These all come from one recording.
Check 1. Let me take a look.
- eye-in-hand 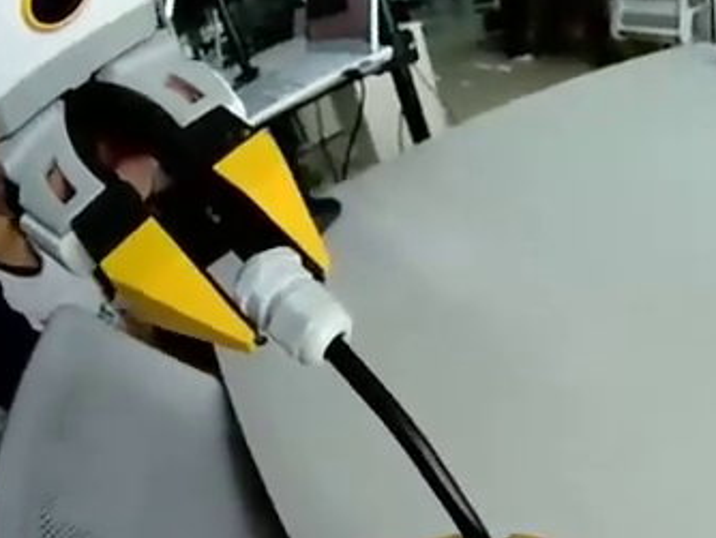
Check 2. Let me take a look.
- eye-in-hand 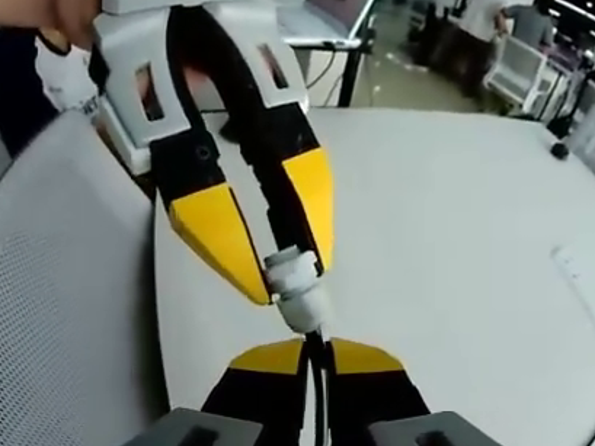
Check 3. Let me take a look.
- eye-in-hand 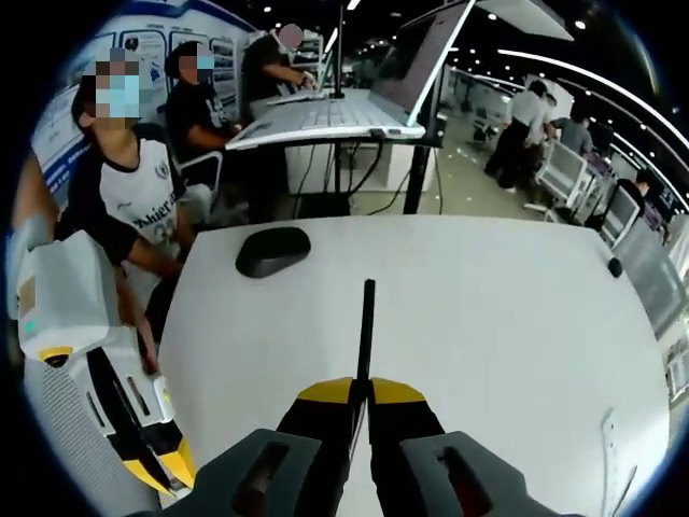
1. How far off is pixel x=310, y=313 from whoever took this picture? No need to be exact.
24 centimetres
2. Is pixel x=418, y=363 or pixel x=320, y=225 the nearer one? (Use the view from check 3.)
Pixel x=418, y=363
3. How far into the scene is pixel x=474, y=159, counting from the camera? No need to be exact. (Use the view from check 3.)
276 centimetres
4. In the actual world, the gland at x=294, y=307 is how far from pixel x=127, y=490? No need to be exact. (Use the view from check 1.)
23 centimetres
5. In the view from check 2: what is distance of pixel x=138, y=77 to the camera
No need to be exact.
9 centimetres
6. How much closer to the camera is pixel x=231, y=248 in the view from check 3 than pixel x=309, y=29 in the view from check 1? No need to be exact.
47 centimetres
